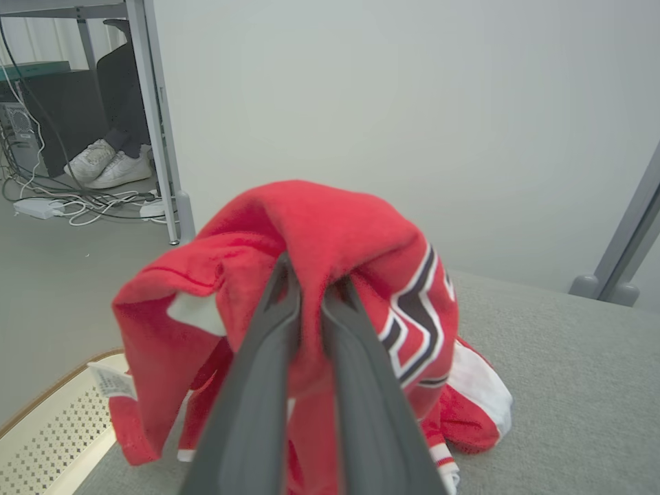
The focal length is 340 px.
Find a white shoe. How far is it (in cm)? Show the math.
Position in the image: (93, 159)
Opposite edges: (75, 177), (108, 144)
Apparent size = √((108 − 75)² + (177 − 144)²) = 47 px
True size ≈ 19.7 cm
Depth = focal length × true size ÷ apparent size = 340 × 19.7 ÷ 47 = 142.5 cm
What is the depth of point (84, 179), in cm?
142.5
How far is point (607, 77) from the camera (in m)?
0.497
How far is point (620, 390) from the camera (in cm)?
26.5
